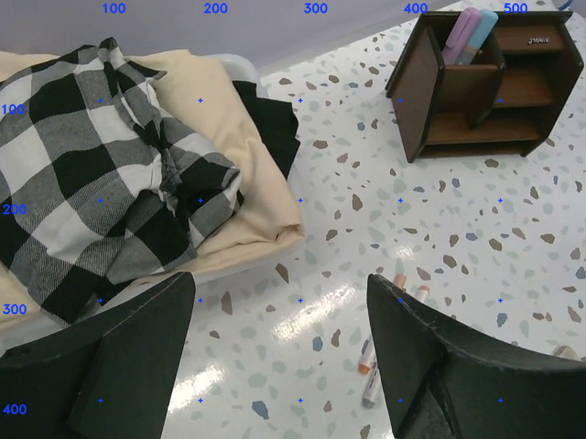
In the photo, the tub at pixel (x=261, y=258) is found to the left of the gripper.
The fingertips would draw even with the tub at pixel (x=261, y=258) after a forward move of 10.5 cm.
